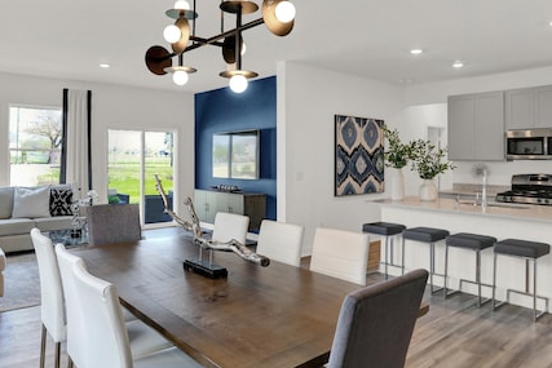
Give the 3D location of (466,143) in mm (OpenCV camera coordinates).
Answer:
(2818, -604, 6501)

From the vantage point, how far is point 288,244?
2.80 meters

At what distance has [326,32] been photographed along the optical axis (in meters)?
4.24

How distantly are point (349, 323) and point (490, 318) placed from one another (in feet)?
9.95

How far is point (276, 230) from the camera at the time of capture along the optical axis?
114 inches

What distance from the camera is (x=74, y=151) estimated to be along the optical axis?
22.7 ft

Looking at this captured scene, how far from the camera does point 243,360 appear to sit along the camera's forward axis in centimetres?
138

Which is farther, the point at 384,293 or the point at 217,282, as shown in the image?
the point at 217,282

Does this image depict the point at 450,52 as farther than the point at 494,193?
No

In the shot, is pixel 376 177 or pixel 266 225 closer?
pixel 266 225

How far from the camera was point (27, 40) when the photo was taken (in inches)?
177

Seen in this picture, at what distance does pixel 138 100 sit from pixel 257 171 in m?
2.66

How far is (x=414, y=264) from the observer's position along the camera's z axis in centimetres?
481

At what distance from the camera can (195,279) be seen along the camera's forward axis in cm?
226

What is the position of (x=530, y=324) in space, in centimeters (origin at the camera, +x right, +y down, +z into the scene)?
(205, 113, 362)

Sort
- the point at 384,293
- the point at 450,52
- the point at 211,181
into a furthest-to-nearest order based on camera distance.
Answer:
the point at 211,181 > the point at 450,52 > the point at 384,293

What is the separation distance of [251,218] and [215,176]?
1594 mm

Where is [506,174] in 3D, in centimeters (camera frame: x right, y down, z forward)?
(333, -14, 639)

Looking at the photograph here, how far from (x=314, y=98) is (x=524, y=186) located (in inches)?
124

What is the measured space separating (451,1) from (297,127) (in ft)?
8.54

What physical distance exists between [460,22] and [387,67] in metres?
1.99

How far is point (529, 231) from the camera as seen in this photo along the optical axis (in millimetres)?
3988

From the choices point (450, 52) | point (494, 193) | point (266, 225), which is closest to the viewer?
point (266, 225)
